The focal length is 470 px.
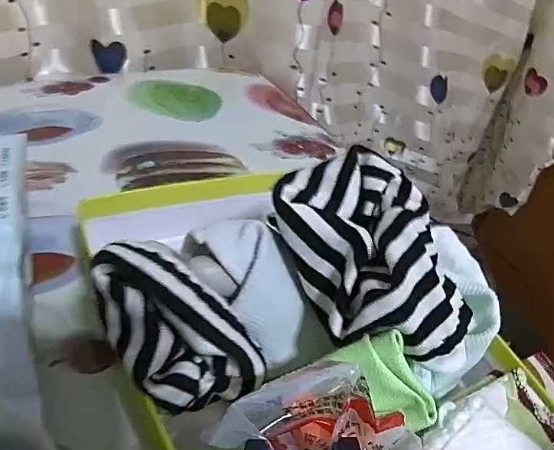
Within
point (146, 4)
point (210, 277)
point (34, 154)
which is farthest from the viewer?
point (146, 4)

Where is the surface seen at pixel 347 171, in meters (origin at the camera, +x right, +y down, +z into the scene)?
(0.027, -0.021, 0.182)

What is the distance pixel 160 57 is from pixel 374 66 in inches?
12.10

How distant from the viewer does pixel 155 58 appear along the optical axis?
0.509m

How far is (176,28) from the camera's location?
0.511m

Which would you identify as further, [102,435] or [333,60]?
[333,60]

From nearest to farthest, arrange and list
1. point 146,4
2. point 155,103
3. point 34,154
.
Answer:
1. point 34,154
2. point 155,103
3. point 146,4

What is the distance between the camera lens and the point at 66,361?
0.584 ft

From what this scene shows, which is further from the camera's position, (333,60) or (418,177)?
(418,177)

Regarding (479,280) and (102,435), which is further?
(479,280)

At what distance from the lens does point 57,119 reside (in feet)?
1.180

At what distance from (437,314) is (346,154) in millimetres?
74

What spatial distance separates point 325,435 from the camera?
114mm

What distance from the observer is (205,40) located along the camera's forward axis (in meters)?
0.542

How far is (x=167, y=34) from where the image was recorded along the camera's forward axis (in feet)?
1.665

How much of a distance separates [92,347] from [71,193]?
12.7 centimetres

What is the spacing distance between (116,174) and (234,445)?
229 mm

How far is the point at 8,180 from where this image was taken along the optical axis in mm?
174

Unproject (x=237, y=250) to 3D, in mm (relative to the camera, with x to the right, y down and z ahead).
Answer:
(-14, 9, 173)

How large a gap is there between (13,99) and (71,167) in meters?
0.154

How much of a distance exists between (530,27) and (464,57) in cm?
16.4

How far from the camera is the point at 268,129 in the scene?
402mm

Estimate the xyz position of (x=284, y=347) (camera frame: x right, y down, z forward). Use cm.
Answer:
(0.3, 4.6, 17.3)
